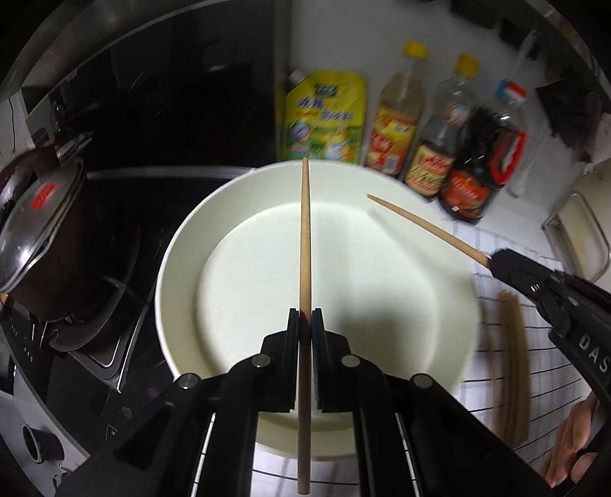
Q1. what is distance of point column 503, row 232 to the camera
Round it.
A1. It's roughly 13 in from the lens.

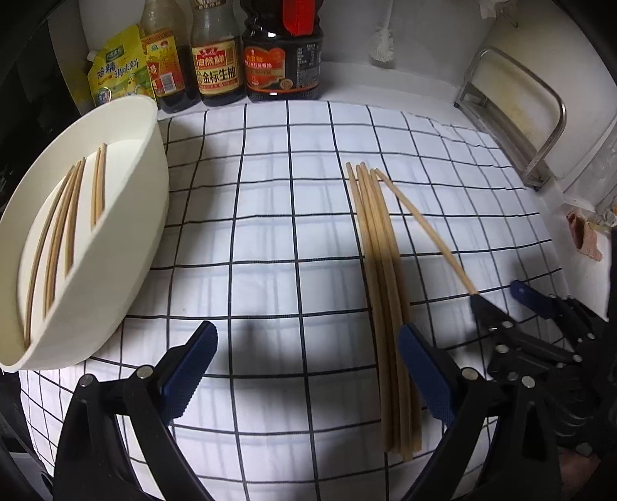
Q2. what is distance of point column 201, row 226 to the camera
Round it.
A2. It's roughly 7 in from the lens.

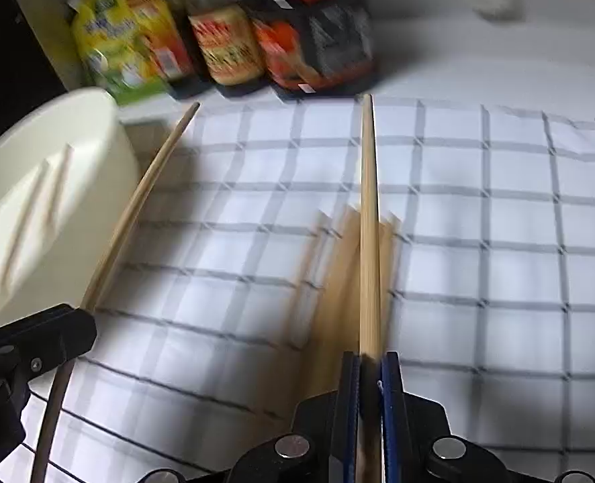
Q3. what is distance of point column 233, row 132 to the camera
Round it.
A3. It's roughly 13 in from the lens.

